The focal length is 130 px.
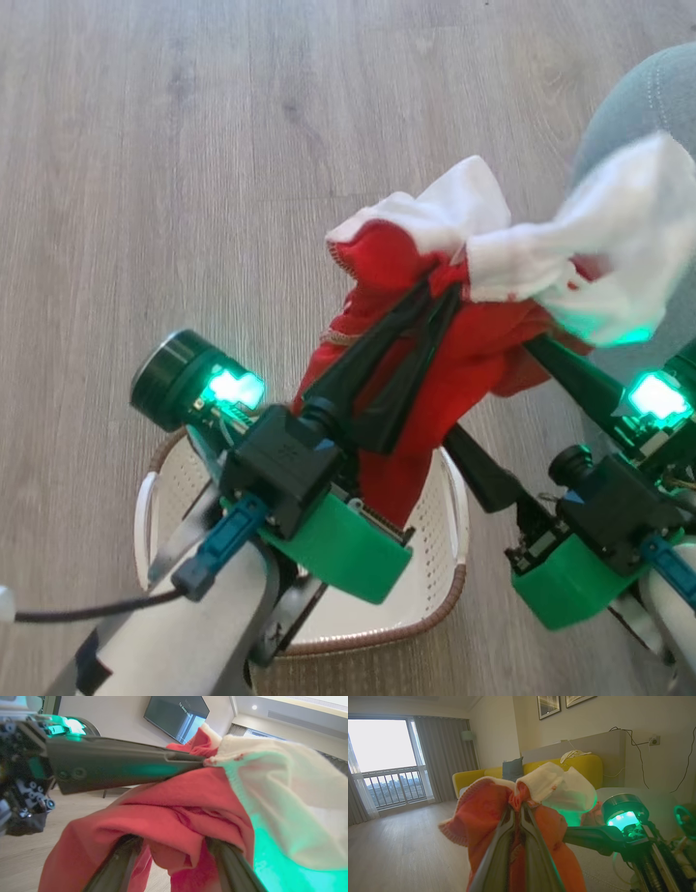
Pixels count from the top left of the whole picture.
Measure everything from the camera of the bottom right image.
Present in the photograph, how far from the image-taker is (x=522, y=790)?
10.2 centimetres

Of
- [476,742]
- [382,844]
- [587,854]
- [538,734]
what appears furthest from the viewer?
[476,742]

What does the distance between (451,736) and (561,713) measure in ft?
8.912

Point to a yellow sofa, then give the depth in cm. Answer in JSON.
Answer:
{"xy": [587, 766], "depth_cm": 128.6}

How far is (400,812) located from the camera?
106.50 inches

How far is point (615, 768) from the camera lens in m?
1.304

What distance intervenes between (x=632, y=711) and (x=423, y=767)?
12.902 feet

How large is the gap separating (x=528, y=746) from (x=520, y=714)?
0.577 meters

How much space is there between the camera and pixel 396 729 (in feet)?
9.006

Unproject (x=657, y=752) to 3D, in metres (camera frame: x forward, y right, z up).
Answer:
(1.292, 1.397, 0.395)

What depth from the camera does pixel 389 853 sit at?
1.230 metres

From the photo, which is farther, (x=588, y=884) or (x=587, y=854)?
(x=587, y=854)

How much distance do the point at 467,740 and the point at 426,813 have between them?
2129 mm

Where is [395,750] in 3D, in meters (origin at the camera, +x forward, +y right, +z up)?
(2.765, -2.677, 0.859)

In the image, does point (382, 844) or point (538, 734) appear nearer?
point (382, 844)

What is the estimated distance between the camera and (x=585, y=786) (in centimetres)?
13.4

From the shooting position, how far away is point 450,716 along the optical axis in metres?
3.230

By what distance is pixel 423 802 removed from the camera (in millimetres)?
3083
